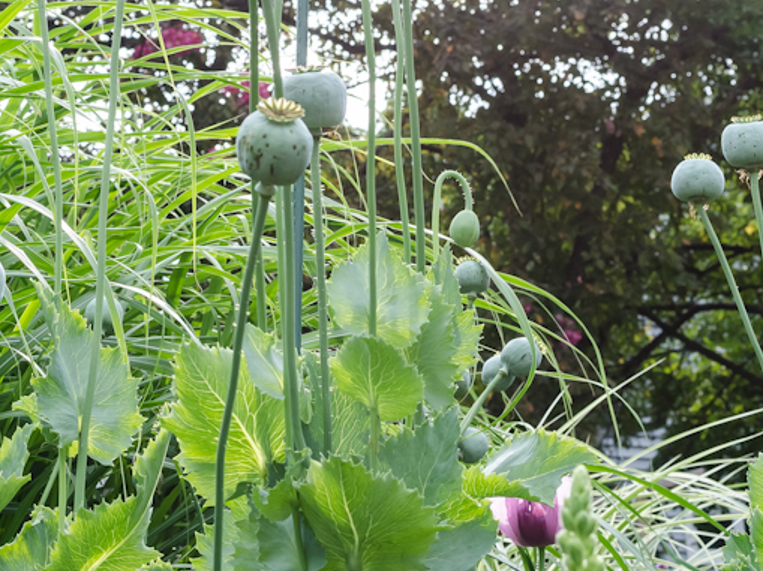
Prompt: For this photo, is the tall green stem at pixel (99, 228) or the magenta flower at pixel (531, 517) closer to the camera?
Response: tall green stem

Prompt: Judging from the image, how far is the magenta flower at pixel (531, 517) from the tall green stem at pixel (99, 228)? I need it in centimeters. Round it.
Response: 44

